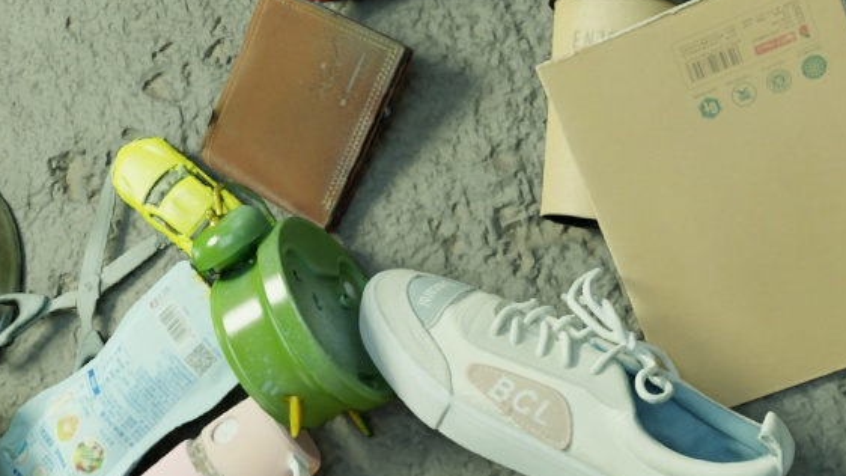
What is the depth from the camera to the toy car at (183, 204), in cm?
85.6
